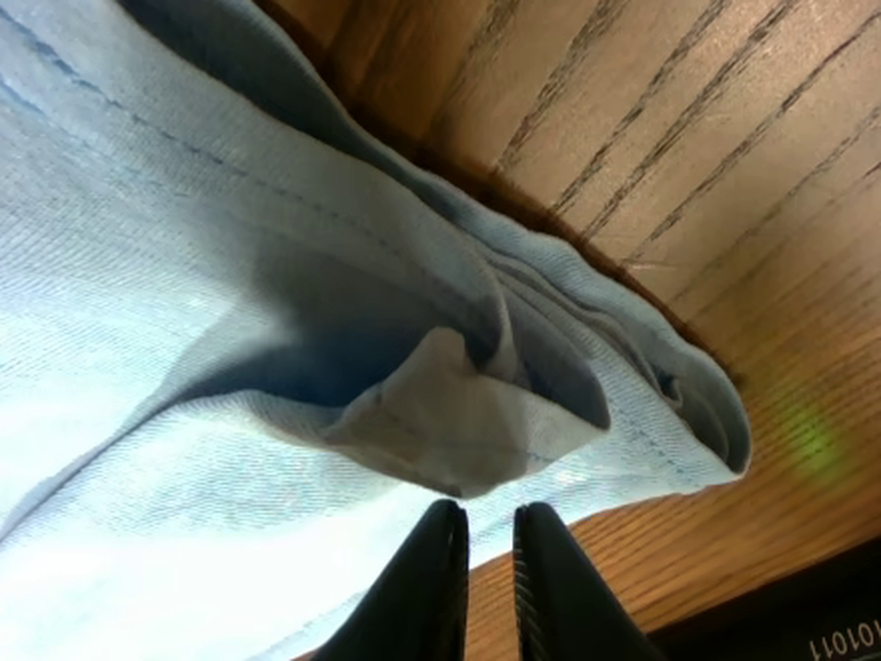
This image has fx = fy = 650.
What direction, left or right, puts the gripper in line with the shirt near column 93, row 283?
Left.
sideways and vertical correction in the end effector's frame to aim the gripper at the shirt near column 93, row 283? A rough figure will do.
6 cm to the left, 3 cm up.
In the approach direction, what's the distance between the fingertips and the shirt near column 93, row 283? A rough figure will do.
2 cm.
